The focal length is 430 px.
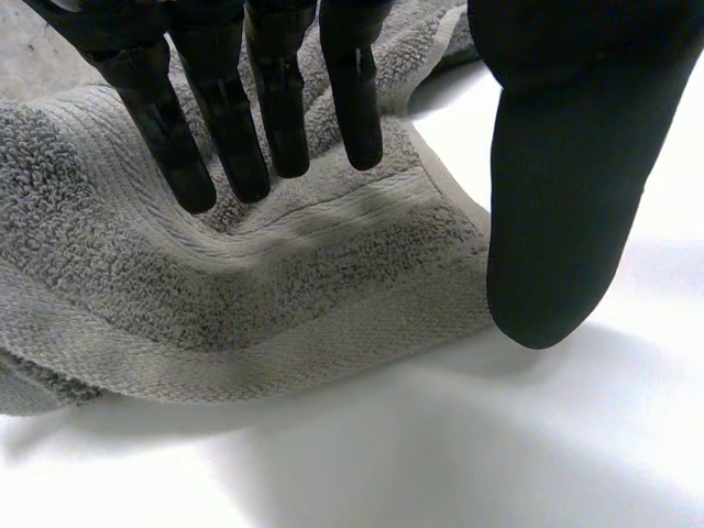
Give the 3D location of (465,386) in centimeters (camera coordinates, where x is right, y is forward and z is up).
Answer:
(4.2, 16.1, -4.4)

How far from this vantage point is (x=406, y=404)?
16.3 centimetres

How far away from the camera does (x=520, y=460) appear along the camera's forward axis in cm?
14.2

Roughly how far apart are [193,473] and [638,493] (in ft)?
0.512

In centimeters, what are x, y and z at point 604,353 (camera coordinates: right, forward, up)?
(9.0, 15.4, -3.1)

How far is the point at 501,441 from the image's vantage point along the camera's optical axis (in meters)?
0.147

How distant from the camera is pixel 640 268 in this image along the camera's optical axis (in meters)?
0.167

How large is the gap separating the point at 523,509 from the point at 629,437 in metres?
0.042

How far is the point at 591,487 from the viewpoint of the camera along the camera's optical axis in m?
0.132

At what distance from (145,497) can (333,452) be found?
0.259 feet

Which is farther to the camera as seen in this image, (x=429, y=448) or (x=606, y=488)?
(x=429, y=448)

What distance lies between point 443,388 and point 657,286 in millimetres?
90

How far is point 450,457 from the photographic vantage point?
0.149m

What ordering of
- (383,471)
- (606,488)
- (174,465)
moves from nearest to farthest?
(606,488) → (383,471) → (174,465)

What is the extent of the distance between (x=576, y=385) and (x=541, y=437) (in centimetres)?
2.3

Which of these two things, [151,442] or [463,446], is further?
[151,442]

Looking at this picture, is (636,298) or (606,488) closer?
(606,488)

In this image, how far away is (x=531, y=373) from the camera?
6.18 inches

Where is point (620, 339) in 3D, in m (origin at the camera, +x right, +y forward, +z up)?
(0.097, 0.155, -0.026)

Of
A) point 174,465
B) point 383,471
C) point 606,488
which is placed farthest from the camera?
point 174,465

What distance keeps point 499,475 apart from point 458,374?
37mm

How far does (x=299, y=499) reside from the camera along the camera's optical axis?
0.154 meters

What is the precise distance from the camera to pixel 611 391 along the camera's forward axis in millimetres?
147
